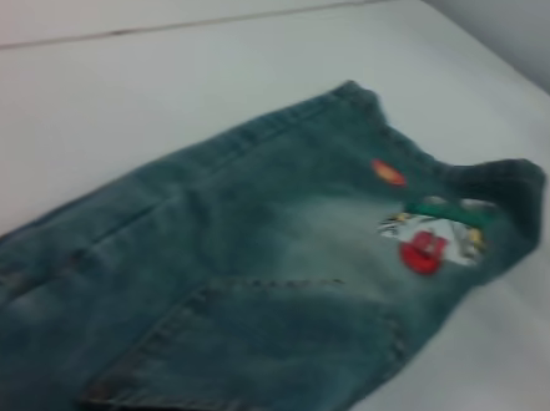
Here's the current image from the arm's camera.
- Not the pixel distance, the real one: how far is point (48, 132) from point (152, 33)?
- Around 16.2 cm, point to point.
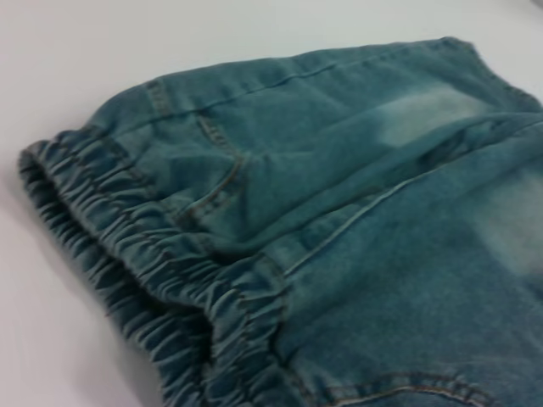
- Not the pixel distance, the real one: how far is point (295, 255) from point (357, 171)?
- Around 9.9 cm, point to point.
